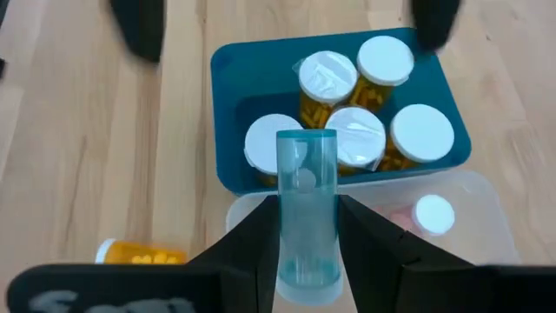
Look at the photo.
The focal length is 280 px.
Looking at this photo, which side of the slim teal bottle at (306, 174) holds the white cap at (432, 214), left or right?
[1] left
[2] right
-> 2
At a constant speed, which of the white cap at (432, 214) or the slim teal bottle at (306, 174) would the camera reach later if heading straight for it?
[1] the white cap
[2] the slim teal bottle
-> 1
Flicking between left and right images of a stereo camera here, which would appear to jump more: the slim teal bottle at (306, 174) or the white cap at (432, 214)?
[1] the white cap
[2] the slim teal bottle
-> 2
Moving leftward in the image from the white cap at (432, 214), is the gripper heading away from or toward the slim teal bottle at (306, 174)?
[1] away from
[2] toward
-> 2
